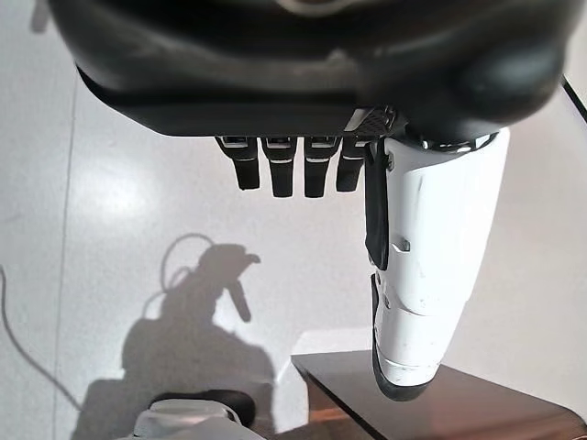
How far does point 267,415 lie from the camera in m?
0.54

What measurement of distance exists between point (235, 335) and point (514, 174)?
910 millimetres

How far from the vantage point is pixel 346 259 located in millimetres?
687

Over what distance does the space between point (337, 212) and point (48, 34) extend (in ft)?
2.47

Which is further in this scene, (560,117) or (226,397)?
(560,117)

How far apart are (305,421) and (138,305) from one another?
377mm

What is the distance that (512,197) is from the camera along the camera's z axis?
0.86 meters

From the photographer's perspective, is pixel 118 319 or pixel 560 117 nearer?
pixel 118 319

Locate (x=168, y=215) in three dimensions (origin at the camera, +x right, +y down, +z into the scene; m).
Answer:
(-0.267, 0.002, 0.605)

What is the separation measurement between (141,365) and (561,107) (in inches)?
57.91

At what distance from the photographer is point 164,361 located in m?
0.52

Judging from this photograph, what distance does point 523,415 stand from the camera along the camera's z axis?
355 millimetres

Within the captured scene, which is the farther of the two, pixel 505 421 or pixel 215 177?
pixel 215 177

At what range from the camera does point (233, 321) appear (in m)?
0.58

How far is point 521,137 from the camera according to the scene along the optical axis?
947 mm

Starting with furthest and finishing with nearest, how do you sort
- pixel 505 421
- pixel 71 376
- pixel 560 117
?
pixel 560 117, pixel 71 376, pixel 505 421

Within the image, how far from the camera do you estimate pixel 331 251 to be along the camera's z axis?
684 mm

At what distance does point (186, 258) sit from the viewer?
1.932 feet

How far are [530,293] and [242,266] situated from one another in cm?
76.2

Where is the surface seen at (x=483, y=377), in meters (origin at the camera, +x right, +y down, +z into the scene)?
(0.430, 0.378, 0.685)

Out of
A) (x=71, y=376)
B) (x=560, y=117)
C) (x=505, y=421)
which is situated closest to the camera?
(x=505, y=421)

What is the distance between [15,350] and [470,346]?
898 millimetres

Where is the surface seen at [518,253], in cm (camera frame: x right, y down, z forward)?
(60.6, 10.6, 81.4)
